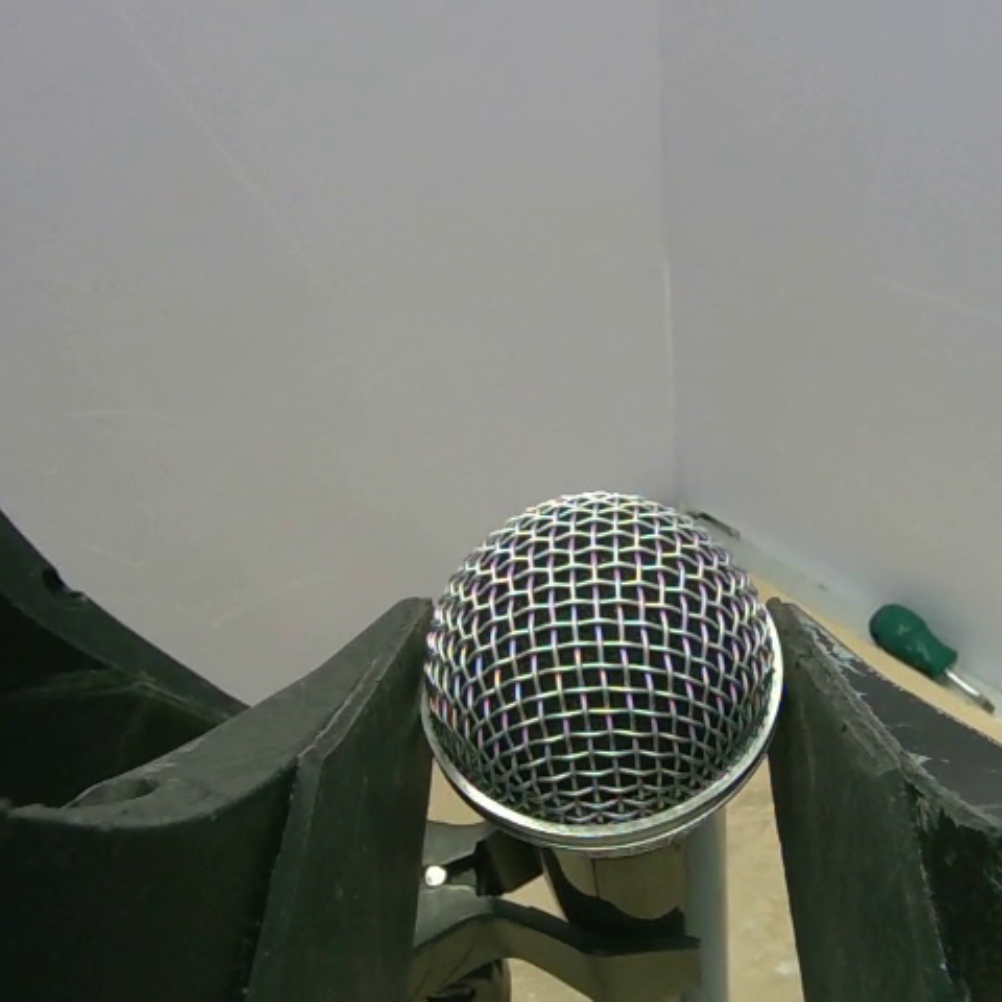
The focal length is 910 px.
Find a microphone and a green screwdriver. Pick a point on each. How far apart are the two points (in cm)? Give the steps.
Microphone: at (604, 669), depth ≈ 11.3 cm
Green screwdriver: at (904, 635), depth ≈ 60.5 cm
Offset across the image ≈ 20.6 cm
Depth offset = 60.5 - 11.3 = 49.2 cm
Distance = √(offset across the image² + depth offset²) = √(20.6² + 49.2²) = 53.3 cm
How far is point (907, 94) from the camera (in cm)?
44.1
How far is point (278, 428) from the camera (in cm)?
49.0
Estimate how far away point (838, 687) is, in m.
0.106
